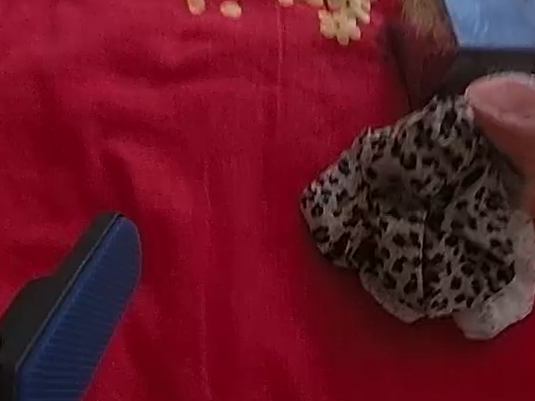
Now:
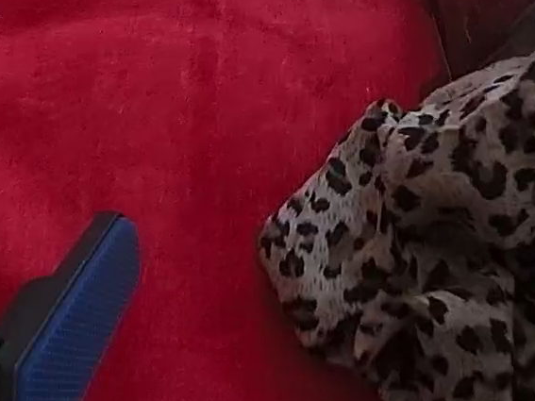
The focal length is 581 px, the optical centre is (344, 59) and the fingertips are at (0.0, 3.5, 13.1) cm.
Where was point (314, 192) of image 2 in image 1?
[331, 174]
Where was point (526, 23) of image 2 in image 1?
[446, 83]
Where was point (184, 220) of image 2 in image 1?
[259, 188]
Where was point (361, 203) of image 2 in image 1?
[355, 179]
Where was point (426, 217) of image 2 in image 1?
[383, 183]
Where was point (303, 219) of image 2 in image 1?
[324, 188]
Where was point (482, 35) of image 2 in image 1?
[425, 91]
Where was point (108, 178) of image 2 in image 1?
[219, 164]
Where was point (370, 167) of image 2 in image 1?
[359, 161]
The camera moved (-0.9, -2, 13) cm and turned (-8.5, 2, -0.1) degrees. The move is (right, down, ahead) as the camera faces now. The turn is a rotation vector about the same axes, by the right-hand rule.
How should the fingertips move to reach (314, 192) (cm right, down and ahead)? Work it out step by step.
In image 1: (331, 174)
Lens distortion: small
Without the rotation = (331, 174) rotated by (8.5, -2, 0.1) degrees = (311, 86)
Disparity in y = 86 - 192 = -106 px
Pixels from centre = 86 - 59 = 27 px
Depth = (focal length * move down - pixels from centre * move ahead) / disparity = (581 * (-2) - 27 * 13) / (-106) = (-1162 - 351) / (-106) = -1513 / (-106) = 14.3 cm
Right of the camera = (x - centre x) * depth / focal length = (314 - 344) * 14.3 / 581 = -0.7 cm
Down from the camera = (y - centre y) * depth / focal length = (192 - 59) * 14.3 / 581 = 3.3 cm
Offset = (right, down, depth) - fingertips = (-0.7, 3.3, 14.3) - (0.0, 3.5, 13.1) = (-0.7, -0.2, 1.2) cm
Between the fingers? maybe
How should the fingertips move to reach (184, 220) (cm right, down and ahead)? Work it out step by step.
In image 1: (259, 188)
Lens distortion: large, but it mostly cancels out here
Without the rotation = (259, 188) rotated by (8.5, -2, 0.1) degrees = (240, 100)
Disparity in y = 100 - 220 = -120 px
Pixels from centre = 100 - 59 = 41 px
Depth = (focal length * move down - pixels from centre * move ahead) / disparity = (581 * (-2) - 41 * 13) / (-120) = (-1162 - 533) / (-120) = -1695 / (-120) = 14.1 cm
Right of the camera: about -4.1 cm
Down from the camera: about 4.1 cm
Offset = (right, down, depth) - fingertips = (-4.1, 4.1, 14.1) - (0.0, 3.5, 13.1) = (-4.1, 0.6, 1.0) cm
Between the fingers? maybe
